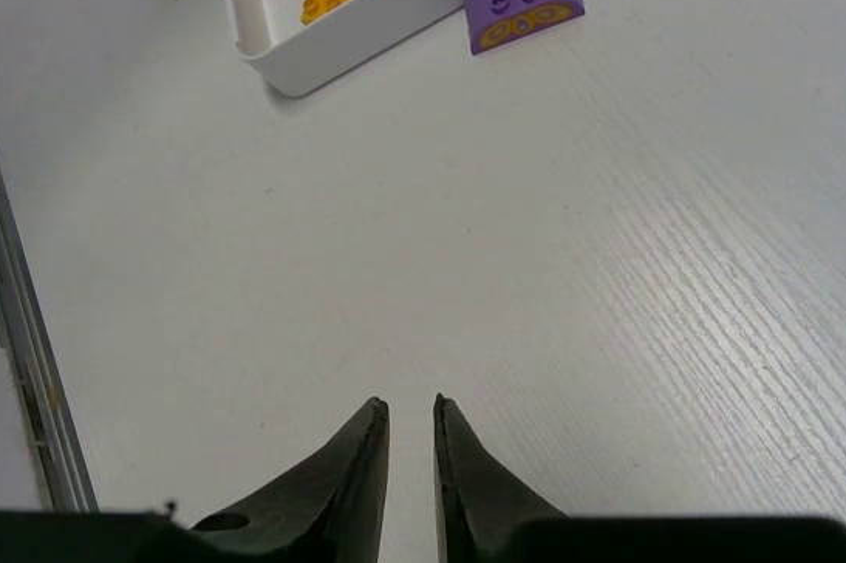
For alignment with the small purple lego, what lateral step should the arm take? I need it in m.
0.045 metres right
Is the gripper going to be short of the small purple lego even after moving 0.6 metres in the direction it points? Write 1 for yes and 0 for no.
0
